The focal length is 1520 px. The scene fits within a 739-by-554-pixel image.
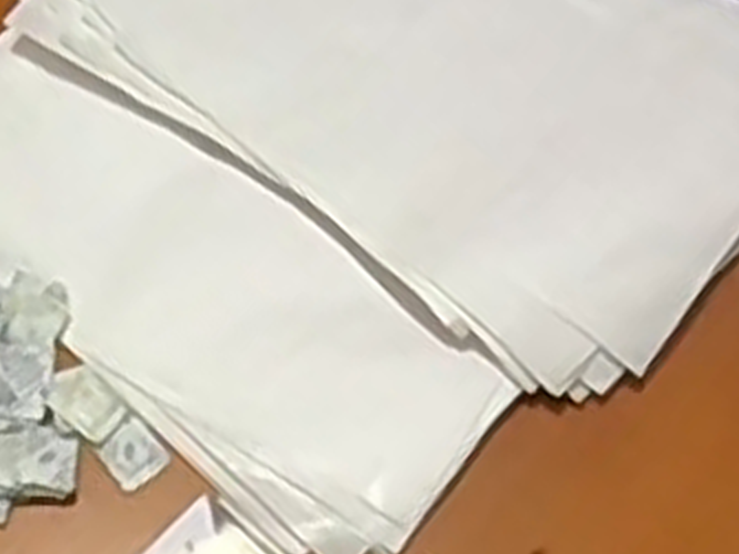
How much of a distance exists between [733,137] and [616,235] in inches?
3.76

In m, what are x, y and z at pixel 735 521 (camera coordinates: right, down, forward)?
(0.178, 0.119, 0.775)

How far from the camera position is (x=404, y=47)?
86.1 centimetres

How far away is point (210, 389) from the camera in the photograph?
772mm

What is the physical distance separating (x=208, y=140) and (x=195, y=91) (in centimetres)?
3.0

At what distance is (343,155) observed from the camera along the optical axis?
83.1cm

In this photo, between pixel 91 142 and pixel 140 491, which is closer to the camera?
pixel 140 491

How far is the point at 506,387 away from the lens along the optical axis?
779 mm

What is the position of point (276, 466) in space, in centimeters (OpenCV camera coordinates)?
(-4.6, 9.3, 75.4)

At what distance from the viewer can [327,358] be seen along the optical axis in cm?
78.6

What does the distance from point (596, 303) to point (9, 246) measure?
1.016 ft

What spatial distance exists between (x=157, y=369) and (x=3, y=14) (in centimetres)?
25.4

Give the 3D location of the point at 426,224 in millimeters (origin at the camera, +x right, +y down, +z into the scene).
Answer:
(30, -28, 814)

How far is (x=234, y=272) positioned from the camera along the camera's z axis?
0.807 meters

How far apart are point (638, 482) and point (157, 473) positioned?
0.781 feet

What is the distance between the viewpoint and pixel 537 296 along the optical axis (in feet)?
2.606

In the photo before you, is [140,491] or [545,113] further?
[545,113]

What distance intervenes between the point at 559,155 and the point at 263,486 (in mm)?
244

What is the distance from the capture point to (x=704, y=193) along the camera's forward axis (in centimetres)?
84.3

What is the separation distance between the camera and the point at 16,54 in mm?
858
